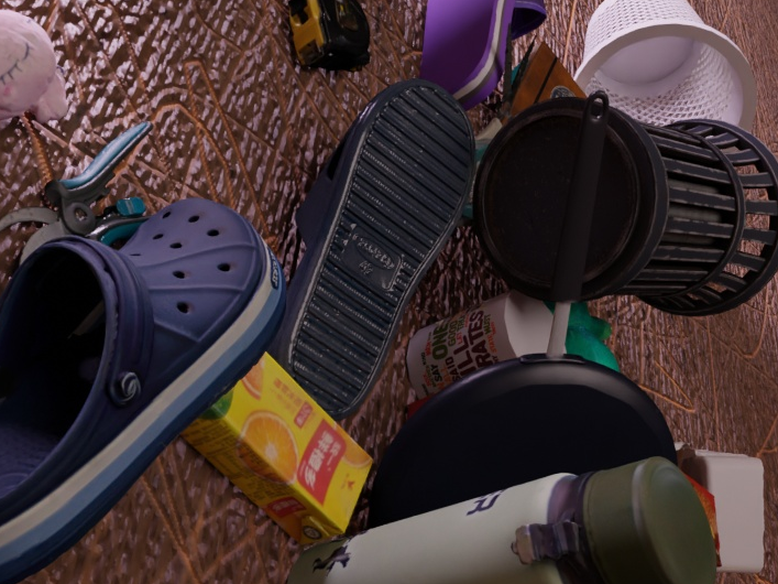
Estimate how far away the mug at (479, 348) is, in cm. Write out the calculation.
Edge pixels: (406, 368), (552, 313)
Actual size across the line of sight ≈ 11.4 cm
Size in pixels = √((552 - 406)² + (368 - 313)²) = 156 px
Focal length ≈ 1010 px
Depth = focal length × actual size / size in pixels = 1010 × 11.4 / 156 = 73.8 cm
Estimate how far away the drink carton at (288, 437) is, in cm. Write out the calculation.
Edge pixels: (221, 396), (348, 525)
Actual size across the line of sight ≈ 10.3 cm
Size in pixels = √((348 - 221)² + (525 - 396)²) = 181 px
Depth = focal length × actual size / size in pixels = 1010 × 10.3 / 181 = 57.5 cm
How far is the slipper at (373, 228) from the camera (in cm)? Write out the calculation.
Edge pixels: (442, 87), (293, 377)
Actual size across the line of sight ≈ 22.2 cm
Size in pixels = √((442 - 293)² + (377 - 87)²) = 326 px
Depth = focal length × actual size / size in pixels = 1010 × 22.2 / 326 = 68.8 cm
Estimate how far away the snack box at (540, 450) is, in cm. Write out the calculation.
Edge pixels: (401, 450), (717, 515)
Actual size across the line of sight ≈ 23.1 cm
Size in pixels = √((717 - 401)² + (515 - 450)²) = 323 px
Depth = focal length × actual size / size in pixels = 1010 × 23.1 / 323 = 72.2 cm
